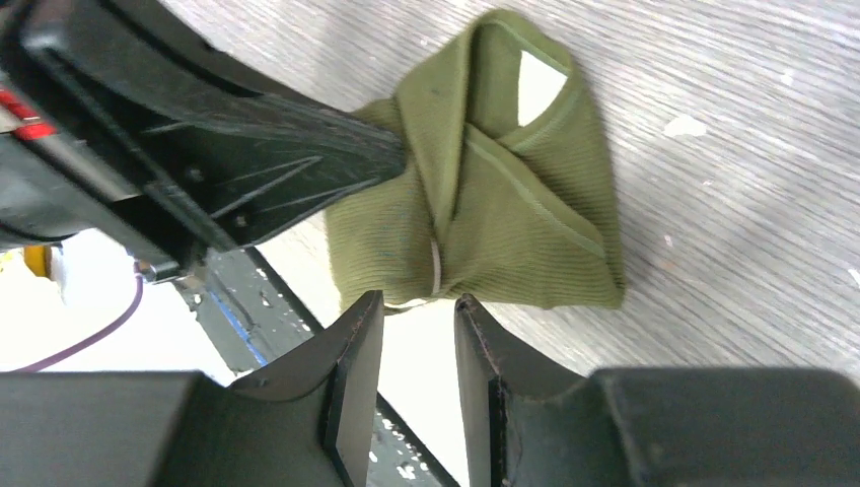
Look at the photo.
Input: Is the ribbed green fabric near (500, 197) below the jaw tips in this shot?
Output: no
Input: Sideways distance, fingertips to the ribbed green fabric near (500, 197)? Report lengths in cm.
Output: right by 3.3
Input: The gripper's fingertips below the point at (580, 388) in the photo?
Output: no
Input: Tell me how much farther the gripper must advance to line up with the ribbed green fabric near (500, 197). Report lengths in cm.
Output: 4.6
